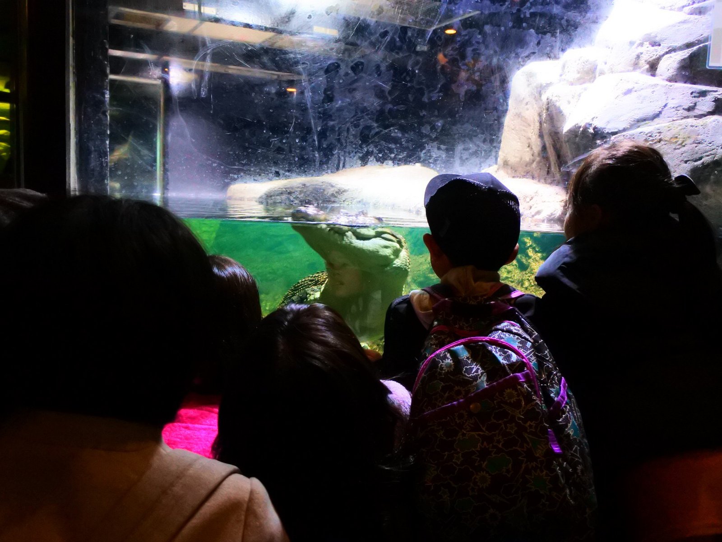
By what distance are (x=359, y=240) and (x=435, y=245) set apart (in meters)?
1.42

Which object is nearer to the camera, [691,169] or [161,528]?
[161,528]

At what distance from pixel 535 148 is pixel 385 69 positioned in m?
1.07

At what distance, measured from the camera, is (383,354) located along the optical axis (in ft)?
5.43

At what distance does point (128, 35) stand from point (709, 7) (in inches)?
121

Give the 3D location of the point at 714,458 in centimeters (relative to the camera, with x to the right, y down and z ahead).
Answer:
(88, 47, 136)

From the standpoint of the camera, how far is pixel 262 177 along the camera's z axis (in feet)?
8.07

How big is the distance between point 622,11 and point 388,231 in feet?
5.90

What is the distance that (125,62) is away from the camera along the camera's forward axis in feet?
6.70

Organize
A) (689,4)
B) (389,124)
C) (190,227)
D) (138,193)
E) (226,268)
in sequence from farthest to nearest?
(689,4) > (389,124) > (138,193) > (226,268) > (190,227)

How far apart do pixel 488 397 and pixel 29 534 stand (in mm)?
868

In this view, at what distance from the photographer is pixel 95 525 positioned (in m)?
0.68

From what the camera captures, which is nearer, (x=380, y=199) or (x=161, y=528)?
(x=161, y=528)

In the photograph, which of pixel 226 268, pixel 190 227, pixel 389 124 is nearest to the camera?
pixel 190 227

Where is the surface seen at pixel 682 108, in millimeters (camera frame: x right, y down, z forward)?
(1838, -929, 3096)

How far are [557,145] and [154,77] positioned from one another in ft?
7.27

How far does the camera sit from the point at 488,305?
139 cm

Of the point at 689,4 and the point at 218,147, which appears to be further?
the point at 689,4

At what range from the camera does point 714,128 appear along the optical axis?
3029 millimetres

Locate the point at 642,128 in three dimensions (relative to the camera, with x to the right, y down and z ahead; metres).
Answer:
(1.61, -0.82, 3.11)

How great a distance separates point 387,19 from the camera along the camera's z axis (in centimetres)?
253

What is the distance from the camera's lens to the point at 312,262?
6.71m

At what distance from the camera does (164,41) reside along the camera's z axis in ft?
6.98
